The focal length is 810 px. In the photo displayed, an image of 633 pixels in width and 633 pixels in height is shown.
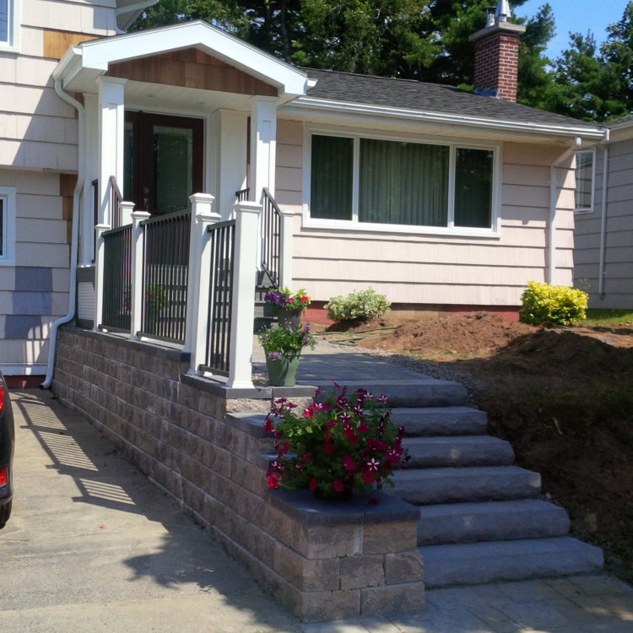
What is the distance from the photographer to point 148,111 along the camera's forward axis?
10789 millimetres

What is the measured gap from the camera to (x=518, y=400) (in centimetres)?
610

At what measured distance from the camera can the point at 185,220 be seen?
6020 mm

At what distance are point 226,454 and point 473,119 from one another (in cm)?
798

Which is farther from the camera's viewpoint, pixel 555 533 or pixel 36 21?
pixel 36 21

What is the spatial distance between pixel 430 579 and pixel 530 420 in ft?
6.13

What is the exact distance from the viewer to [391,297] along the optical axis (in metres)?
11.8

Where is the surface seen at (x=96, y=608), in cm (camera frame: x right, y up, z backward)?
(-109, -144, -399)

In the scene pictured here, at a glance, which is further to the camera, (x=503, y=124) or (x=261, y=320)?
(x=503, y=124)

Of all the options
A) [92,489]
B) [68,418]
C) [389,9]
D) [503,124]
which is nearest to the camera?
[92,489]

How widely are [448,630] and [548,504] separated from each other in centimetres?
163

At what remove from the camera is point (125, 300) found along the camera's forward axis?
7656 mm

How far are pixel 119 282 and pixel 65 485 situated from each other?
232cm

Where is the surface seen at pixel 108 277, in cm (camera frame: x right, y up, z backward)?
(-215, 41, -834)

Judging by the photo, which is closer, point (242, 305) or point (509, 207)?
point (242, 305)

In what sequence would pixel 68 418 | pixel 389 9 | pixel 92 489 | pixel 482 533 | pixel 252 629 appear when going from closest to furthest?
pixel 252 629 < pixel 482 533 < pixel 92 489 < pixel 68 418 < pixel 389 9

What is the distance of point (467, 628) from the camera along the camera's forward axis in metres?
3.93

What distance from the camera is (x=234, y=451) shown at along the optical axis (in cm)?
489

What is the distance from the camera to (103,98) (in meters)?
9.13

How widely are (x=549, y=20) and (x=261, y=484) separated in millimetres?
25388

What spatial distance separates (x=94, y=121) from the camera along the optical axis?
391 inches

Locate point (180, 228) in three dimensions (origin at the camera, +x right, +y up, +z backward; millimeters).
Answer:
(-1035, 670, -6133)

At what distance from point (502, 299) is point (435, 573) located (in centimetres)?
844
